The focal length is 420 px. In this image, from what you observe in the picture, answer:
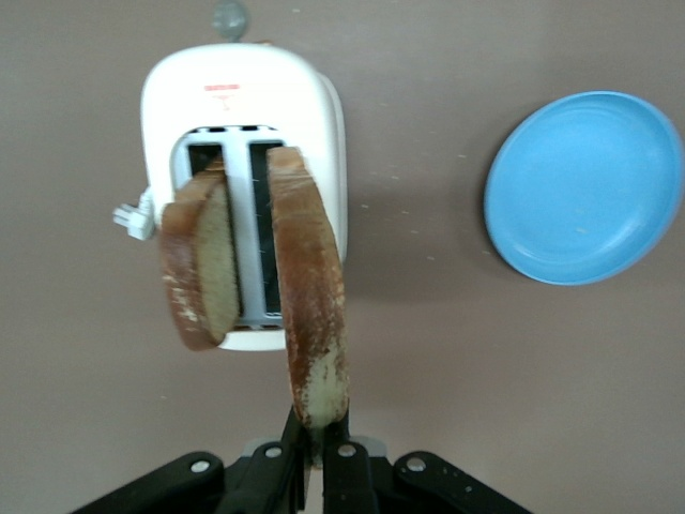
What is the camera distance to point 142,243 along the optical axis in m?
0.463

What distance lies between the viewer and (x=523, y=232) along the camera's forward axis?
0.453m

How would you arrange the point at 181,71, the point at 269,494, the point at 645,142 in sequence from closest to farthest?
the point at 269,494, the point at 181,71, the point at 645,142

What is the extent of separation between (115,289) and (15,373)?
0.187 metres

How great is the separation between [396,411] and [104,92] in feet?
1.622

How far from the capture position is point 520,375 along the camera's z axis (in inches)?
20.47

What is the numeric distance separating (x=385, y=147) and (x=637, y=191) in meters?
0.272

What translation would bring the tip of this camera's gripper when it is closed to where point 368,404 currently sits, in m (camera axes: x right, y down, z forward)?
(0.039, 0.122, 0.371)

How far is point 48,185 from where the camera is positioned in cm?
44.2

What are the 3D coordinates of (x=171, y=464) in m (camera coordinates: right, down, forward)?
(-0.047, 0.055, 0.111)

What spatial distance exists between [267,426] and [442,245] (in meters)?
0.329

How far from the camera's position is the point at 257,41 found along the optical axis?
39.7 centimetres

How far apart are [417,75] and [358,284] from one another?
0.229 metres

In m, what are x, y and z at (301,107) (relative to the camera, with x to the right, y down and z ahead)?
(-0.029, -0.099, 0.267)

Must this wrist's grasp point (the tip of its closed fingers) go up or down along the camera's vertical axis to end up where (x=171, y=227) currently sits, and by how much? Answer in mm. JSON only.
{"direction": "up", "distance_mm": 81}

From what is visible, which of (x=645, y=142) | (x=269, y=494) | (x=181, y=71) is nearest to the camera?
(x=269, y=494)

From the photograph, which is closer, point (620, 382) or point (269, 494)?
point (269, 494)

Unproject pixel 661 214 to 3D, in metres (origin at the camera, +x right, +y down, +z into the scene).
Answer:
(0.333, -0.049, 0.433)

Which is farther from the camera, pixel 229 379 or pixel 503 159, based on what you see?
pixel 229 379

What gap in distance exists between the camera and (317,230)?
0.405ft

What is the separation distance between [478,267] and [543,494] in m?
0.367

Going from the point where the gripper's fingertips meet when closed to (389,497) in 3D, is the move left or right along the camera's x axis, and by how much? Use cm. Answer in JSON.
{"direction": "right", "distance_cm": 2.1}

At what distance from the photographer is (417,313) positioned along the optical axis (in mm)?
492

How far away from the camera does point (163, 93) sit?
26.1 centimetres

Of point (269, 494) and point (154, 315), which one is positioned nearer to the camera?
point (269, 494)

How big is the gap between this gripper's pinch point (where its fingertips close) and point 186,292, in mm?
110

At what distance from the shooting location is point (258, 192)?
0.295m
